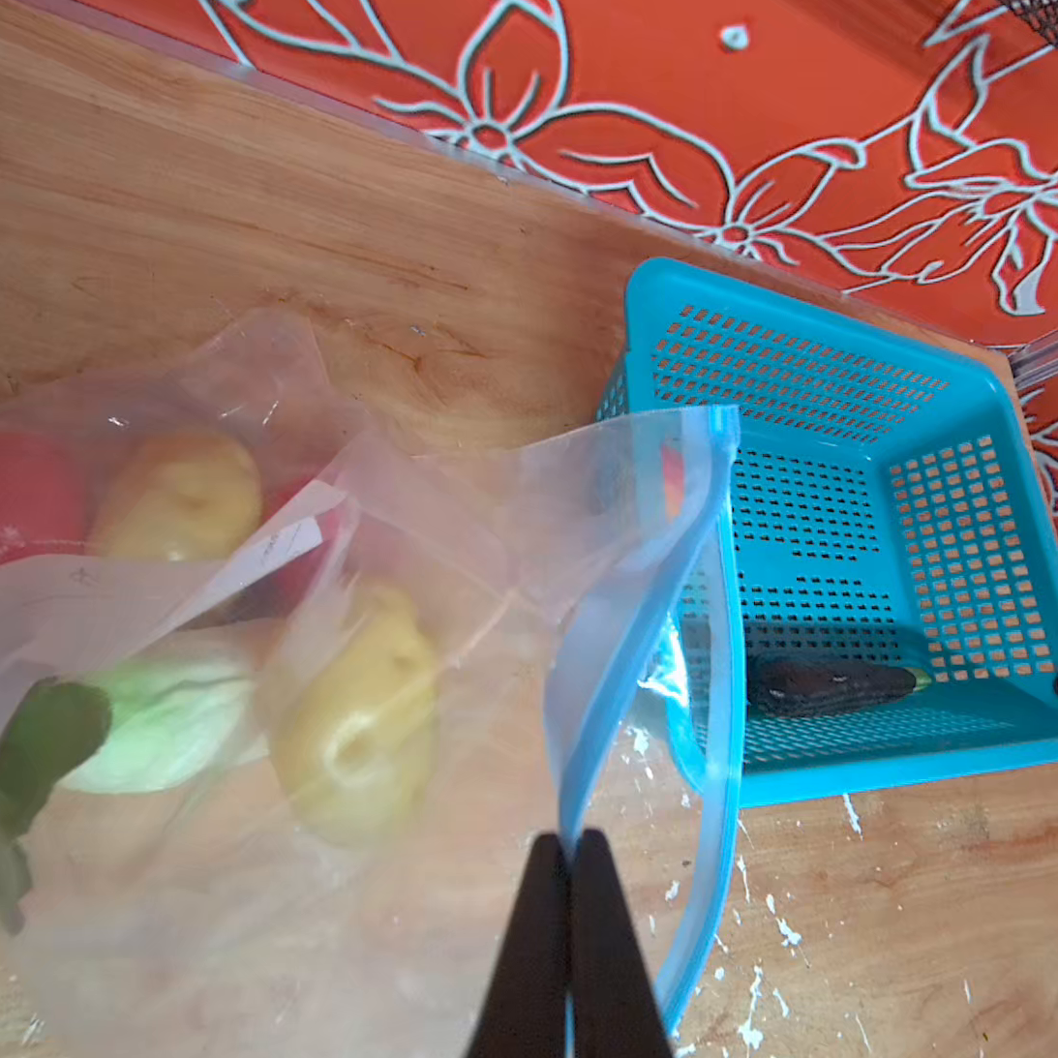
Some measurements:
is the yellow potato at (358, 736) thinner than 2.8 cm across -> No.
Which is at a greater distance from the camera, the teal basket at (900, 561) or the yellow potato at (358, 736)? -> The teal basket.
